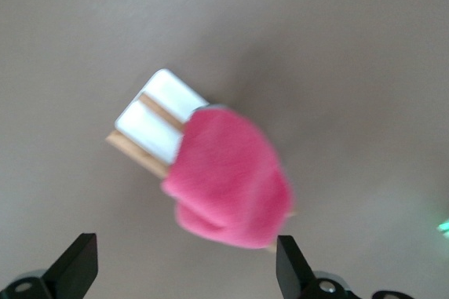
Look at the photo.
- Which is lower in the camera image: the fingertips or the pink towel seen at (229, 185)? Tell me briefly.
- In the camera image, the fingertips appear lower than the pink towel seen at (229, 185).
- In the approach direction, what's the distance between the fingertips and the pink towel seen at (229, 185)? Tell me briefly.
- 162 mm.
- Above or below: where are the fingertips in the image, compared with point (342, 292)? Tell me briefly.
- In the image, the fingertips are above point (342, 292).
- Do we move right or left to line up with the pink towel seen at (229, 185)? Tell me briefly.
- Right.
